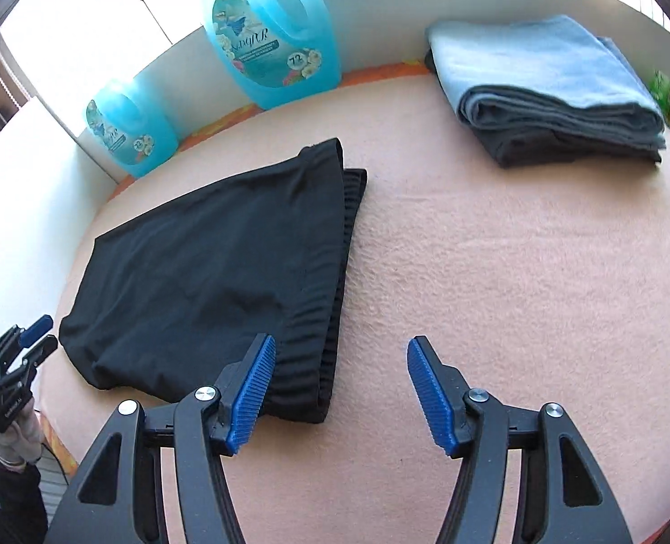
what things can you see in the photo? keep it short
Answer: black garment, folded fabric stack, two blue bottles, gripper jaws, another gripper at the left
For this image, is the spot near 337,273 less than 31 cm away from the camera? Write 1 for yes and 0 for no.
Answer: 1
what depth is the spot at pixel 441,324 at
Use cm. Digits only.
Answer: 13.5
Please determine whether the spot at pixel 266,290 is closer to the camera than the spot at pixel 394,143. Write 1 for yes and 0 for no.
Answer: 1
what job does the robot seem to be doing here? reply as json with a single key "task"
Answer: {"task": "folding clothes"}
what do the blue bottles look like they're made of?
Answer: they look like they're made of plastic.
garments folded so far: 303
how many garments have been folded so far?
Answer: 303 garments have been folded so far.
